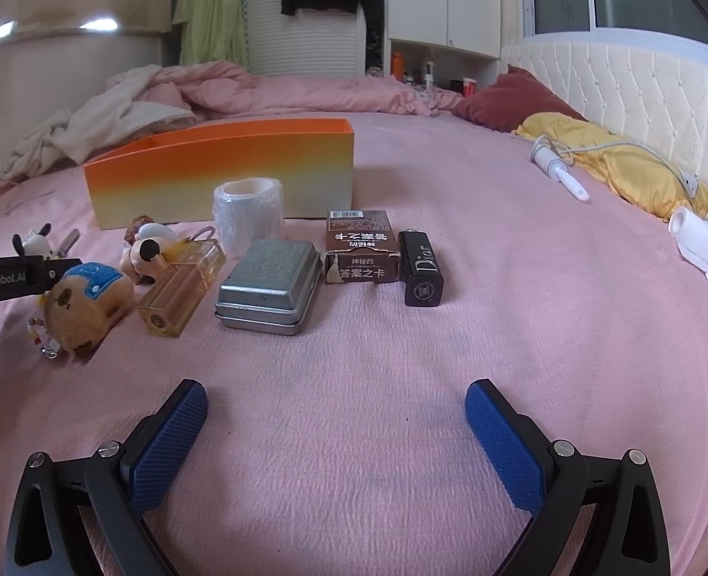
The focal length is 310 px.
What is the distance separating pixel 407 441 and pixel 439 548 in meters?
0.039

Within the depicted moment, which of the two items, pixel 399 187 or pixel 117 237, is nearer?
pixel 117 237

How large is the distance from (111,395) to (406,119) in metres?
0.915

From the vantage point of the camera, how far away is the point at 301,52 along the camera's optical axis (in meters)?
1.243

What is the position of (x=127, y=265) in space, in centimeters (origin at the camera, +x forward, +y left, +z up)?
(14.8, 13.5, 1.4)

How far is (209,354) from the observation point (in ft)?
0.388

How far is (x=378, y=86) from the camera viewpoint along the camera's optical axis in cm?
95.5

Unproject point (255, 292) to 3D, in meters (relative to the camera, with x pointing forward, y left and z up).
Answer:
(0.125, 0.041, -0.002)

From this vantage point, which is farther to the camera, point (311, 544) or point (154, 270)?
point (154, 270)

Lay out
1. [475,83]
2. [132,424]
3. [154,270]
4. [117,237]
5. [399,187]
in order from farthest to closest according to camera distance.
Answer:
[475,83]
[399,187]
[117,237]
[154,270]
[132,424]

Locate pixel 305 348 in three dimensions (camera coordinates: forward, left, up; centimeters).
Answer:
(12.4, 2.0, -2.5)

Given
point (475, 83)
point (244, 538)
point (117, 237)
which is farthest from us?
point (475, 83)

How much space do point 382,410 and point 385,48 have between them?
1.762 meters

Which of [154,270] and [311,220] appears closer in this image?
[154,270]

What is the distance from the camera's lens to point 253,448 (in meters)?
0.088

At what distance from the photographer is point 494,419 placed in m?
0.081

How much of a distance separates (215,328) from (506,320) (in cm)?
14.1

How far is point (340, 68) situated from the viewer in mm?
1320

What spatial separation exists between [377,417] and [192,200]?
20.4 centimetres

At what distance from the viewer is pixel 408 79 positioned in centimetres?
139.9

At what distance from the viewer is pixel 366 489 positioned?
7.9 cm

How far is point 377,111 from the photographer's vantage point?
0.935 meters

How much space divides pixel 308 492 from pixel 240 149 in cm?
20.3
